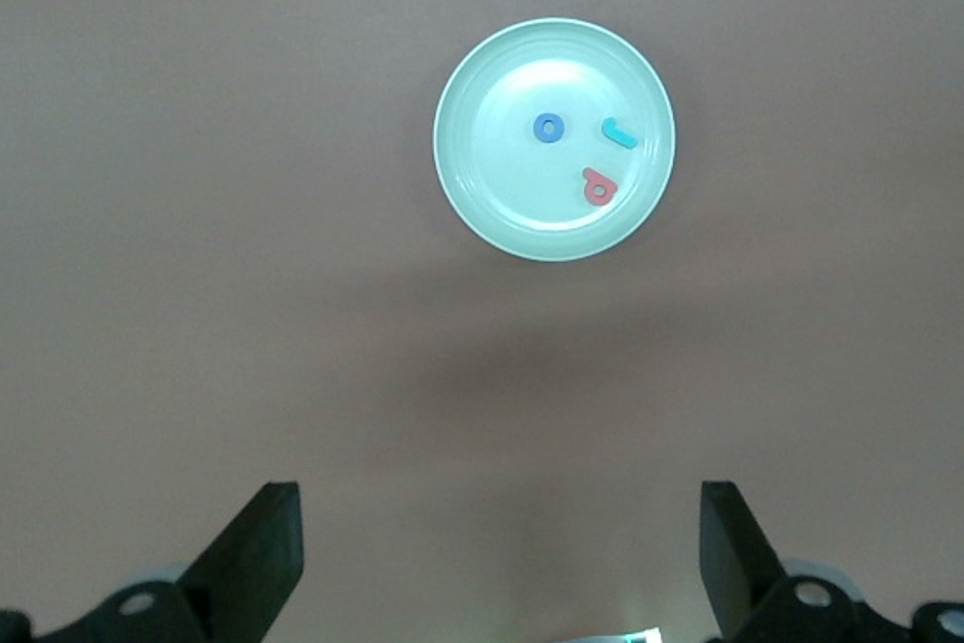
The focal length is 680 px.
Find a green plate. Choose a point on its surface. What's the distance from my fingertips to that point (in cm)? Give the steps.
Where the fingertips would meet: at (503, 496), depth ≈ 16.4 cm
Green plate: at (553, 136), depth ≈ 57.2 cm
Forward = object depth - fingertip depth = 57.2 - 16.4 = 40.8 cm
Right of the fingertips ≈ 1.7 cm
Down from the fingertips ≈ -15.0 cm
Total distance = √(forward² + right² + down²) = √(40.8² + 1.7² + (-15.0)²) = 43.5 cm
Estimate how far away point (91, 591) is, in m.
0.652
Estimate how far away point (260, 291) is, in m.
0.596
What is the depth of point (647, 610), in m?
0.675
